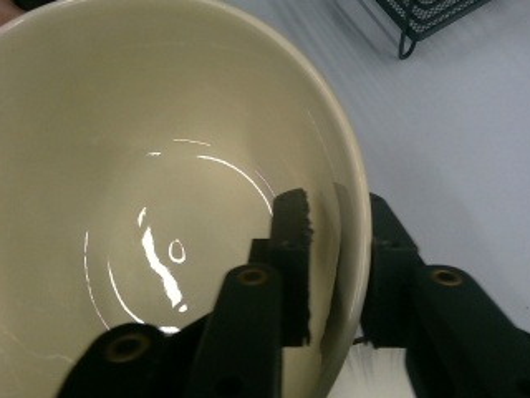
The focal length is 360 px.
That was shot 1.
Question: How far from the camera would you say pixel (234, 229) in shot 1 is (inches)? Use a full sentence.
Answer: Measured from the camera, pixel (234, 229) in shot 1 is 6.8 inches away.

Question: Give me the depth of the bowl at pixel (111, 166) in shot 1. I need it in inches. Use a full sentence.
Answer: Seen from the camera, the bowl at pixel (111, 166) in shot 1 lies at a depth of 6.9 inches.

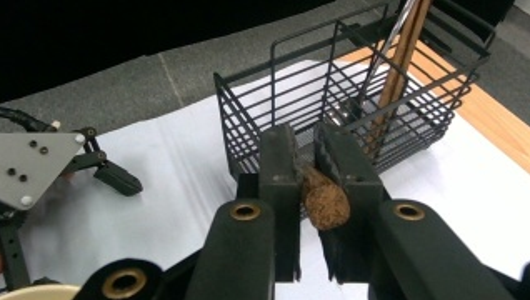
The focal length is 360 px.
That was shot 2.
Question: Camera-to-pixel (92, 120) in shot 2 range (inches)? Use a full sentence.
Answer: The picture puts pixel (92, 120) in shot 2 at a depth of 47.3 inches.

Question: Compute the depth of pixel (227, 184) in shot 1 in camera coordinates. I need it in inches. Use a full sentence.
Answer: The camera sees pixel (227, 184) in shot 1 at a depth of 6.8 inches.

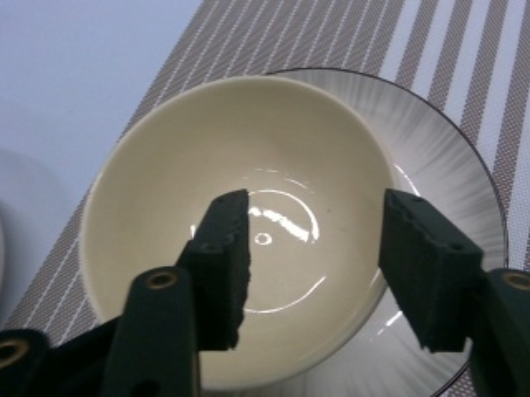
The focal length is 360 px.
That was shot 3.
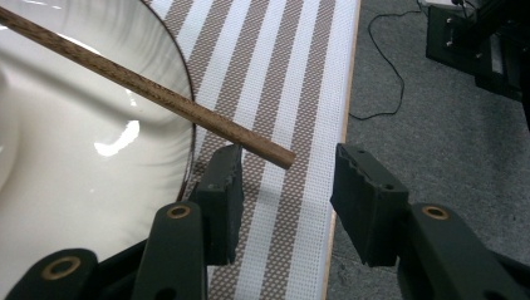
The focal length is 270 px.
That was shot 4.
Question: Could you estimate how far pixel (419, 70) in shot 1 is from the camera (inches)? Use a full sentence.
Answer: Pixel (419, 70) in shot 1 has a depth from the camera of 8.6 inches.

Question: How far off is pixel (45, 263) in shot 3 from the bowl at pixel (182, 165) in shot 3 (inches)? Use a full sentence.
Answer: The actual distance between the bowl at pixel (182, 165) in shot 3 and pixel (45, 263) in shot 3 is close to 4.6 inches.

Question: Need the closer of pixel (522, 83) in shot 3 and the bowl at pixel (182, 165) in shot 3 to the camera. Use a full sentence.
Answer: For pixel (522, 83) in shot 3 versus the bowl at pixel (182, 165) in shot 3, closer to the camera is the bowl at pixel (182, 165) in shot 3.

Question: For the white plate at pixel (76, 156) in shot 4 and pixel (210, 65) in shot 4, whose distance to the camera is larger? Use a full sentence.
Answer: Between the white plate at pixel (76, 156) in shot 4 and pixel (210, 65) in shot 4, the object deeper in the scene is pixel (210, 65) in shot 4.

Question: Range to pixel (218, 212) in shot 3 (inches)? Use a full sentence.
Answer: Pixel (218, 212) in shot 3 appears at a camera distance of 3.6 inches.

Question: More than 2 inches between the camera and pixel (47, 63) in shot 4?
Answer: Yep

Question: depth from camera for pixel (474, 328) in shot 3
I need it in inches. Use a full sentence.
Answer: Measured from the camera, pixel (474, 328) in shot 3 is 2.7 inches away.

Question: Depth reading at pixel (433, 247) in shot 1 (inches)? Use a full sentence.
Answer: The distance from the camera to pixel (433, 247) in shot 1 is 7.4 inches.

